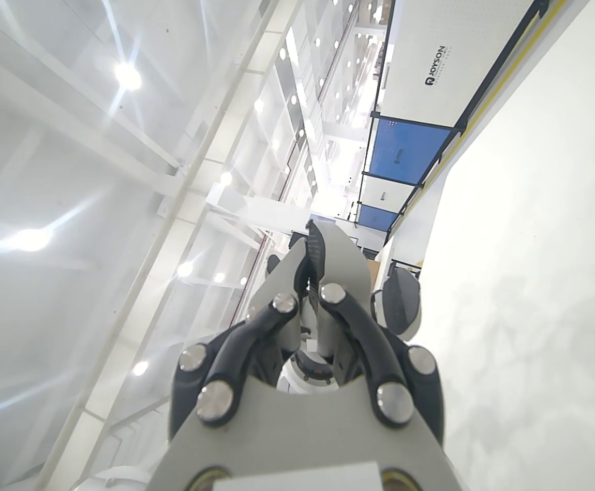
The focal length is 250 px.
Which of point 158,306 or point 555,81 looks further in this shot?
point 158,306

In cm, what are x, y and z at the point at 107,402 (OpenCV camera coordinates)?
(-348.5, 291.6, 460.5)

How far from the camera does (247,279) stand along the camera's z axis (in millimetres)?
7480

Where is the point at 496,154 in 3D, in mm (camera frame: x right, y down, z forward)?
(346, -157, 374)

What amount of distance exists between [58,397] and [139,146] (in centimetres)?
503.9

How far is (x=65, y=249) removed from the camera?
4.25 m

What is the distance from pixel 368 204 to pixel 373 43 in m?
5.63

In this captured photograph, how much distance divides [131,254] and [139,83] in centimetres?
328.9

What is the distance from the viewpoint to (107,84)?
13.443 ft

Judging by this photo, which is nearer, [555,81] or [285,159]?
[555,81]

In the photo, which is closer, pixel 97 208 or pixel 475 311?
pixel 475 311

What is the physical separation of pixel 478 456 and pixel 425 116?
2985 millimetres

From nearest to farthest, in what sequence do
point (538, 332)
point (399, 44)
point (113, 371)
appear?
point (538, 332) → point (399, 44) → point (113, 371)

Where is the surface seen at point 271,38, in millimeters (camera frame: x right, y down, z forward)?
(-575, -4945, 5477)

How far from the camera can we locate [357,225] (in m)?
5.21

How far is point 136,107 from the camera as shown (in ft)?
14.75

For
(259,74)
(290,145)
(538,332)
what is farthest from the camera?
(290,145)

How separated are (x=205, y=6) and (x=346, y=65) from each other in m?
3.88

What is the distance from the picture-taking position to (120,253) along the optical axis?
4942 mm

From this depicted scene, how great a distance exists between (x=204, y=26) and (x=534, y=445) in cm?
715.0

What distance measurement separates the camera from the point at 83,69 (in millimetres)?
3825

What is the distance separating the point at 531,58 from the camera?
1390 mm

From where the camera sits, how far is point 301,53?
599.7 centimetres
